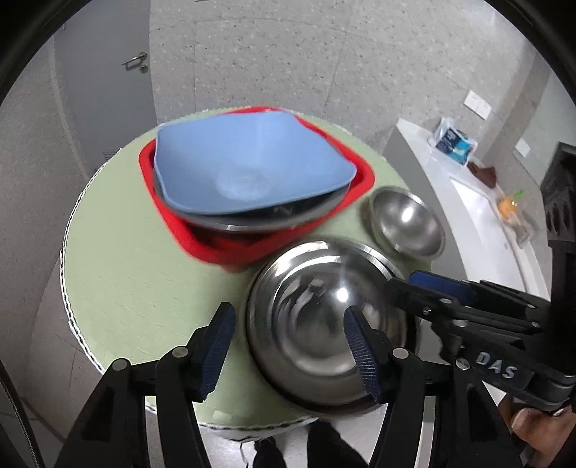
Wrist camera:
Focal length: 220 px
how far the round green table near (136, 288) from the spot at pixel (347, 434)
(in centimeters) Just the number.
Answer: 109.8
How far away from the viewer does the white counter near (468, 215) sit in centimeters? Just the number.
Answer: 54.0
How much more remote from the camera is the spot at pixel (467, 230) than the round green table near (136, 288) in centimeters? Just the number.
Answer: 26.8
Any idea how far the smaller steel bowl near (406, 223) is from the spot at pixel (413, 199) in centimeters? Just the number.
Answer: 4.4
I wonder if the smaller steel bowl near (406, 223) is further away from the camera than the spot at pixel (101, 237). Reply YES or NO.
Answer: YES
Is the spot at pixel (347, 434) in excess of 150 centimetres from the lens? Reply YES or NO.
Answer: NO
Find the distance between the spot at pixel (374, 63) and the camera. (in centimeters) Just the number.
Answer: 57.4
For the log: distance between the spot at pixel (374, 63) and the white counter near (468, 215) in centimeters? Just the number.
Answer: 60.6
